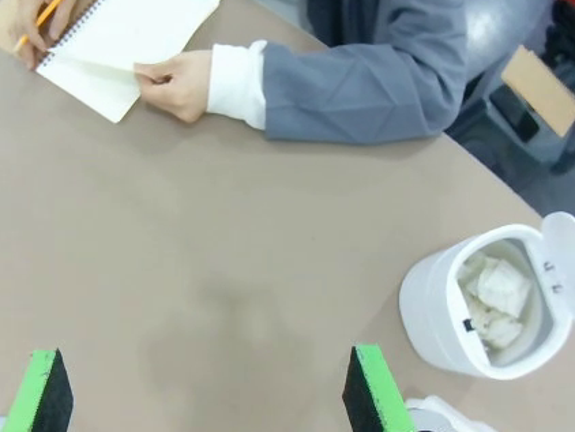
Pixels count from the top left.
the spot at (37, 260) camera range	0.51 m.
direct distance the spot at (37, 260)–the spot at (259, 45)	0.35 m.
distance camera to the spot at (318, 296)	0.53 m.
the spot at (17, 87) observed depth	0.55 m.
